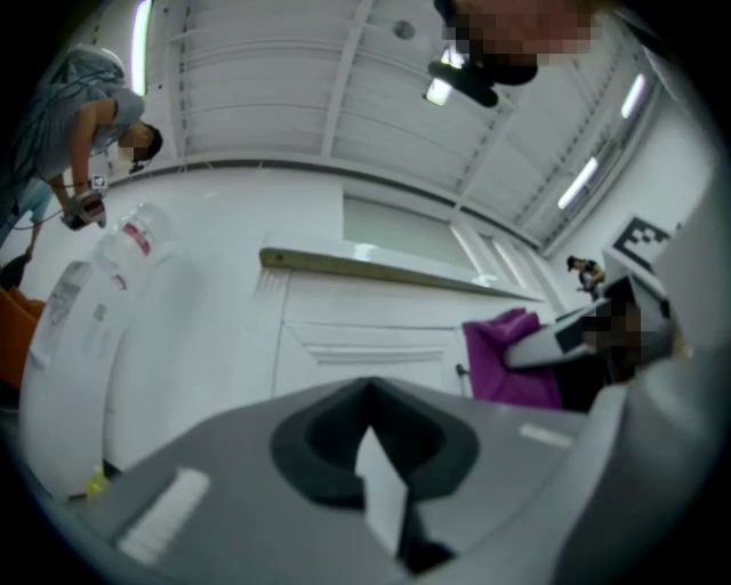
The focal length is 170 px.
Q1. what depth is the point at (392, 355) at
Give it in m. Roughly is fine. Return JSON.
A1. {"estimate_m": 0.2}

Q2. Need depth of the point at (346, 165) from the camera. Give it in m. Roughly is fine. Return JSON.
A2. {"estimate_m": 1.6}

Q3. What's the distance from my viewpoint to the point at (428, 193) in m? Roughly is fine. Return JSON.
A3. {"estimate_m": 2.1}

